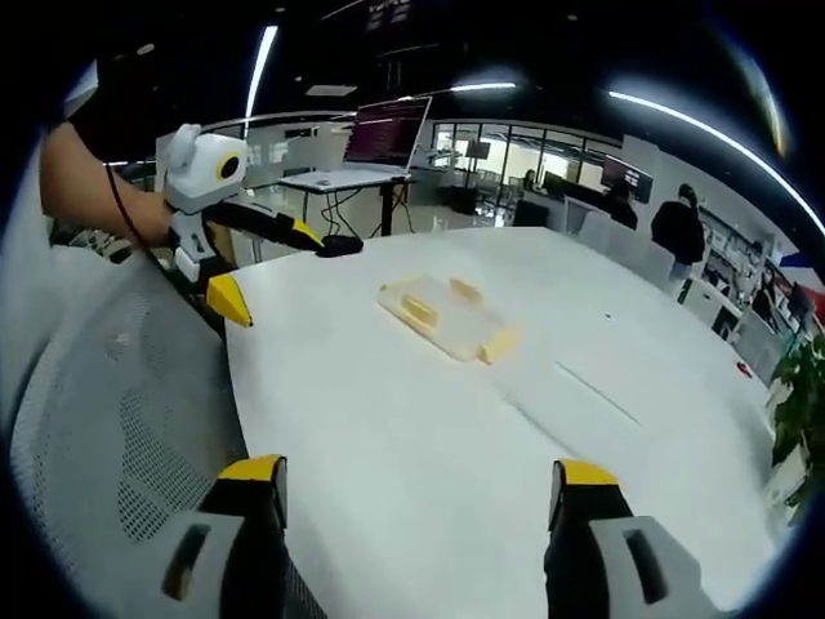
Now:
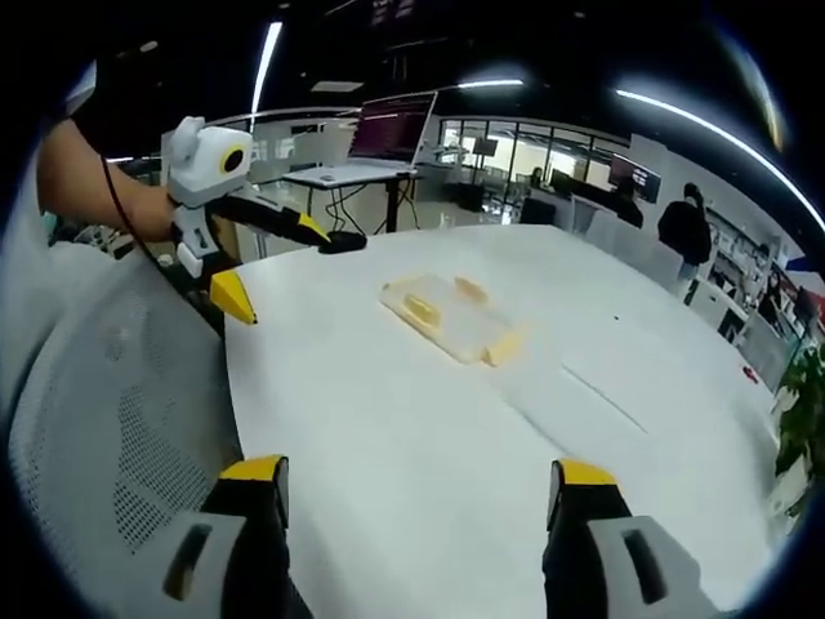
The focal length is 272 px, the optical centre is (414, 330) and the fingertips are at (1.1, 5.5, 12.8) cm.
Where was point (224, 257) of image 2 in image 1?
[221, 261]
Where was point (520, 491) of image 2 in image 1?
[520, 485]
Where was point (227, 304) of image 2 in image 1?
[223, 308]
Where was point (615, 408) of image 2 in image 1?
[610, 404]
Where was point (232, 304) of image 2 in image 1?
[229, 307]
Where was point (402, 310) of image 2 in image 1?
[400, 311]
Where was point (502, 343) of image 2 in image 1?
[496, 341]
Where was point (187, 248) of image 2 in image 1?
[184, 252]
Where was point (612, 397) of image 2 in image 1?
[607, 394]
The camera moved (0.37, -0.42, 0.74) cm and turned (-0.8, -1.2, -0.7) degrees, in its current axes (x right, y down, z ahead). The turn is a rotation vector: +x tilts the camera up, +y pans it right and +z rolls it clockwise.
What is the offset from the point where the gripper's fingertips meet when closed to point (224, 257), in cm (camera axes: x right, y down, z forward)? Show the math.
Same point in image 1: (221, 261)
Lens distortion: too large to triangulate
Depth ≈ 17.5 cm
Right of the camera ≈ -15.3 cm
Down from the camera ≈ -6.0 cm
From the fingertips = (right, down, depth) - fingertips = (-15.3, -6.0, 17.5) - (1.1, 5.5, 12.8) = (-16.4, -11.5, 4.7) cm
Between the fingers? no
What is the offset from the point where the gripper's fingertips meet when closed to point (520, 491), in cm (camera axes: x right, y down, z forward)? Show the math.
Same point in image 1: (520, 485)
Lens distortion: too large to triangulate
Depth ≈ 17.6 cm
Right of the camera ≈ 8.3 cm
Down from the camera ≈ 12.8 cm
From the fingertips = (right, down, depth) - fingertips = (8.3, 12.8, 17.6) - (1.1, 5.5, 12.8) = (7.2, 7.3, 4.8) cm
Between the fingers? no
